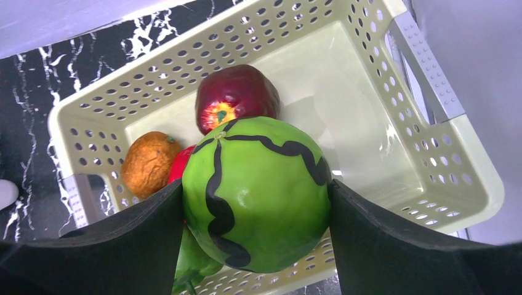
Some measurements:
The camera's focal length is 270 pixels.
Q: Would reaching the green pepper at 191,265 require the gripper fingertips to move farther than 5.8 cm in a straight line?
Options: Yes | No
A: Yes
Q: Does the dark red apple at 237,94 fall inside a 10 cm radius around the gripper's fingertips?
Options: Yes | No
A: Yes
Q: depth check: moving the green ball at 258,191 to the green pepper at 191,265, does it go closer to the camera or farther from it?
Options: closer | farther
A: farther
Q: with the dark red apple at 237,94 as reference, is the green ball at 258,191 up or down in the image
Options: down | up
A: down
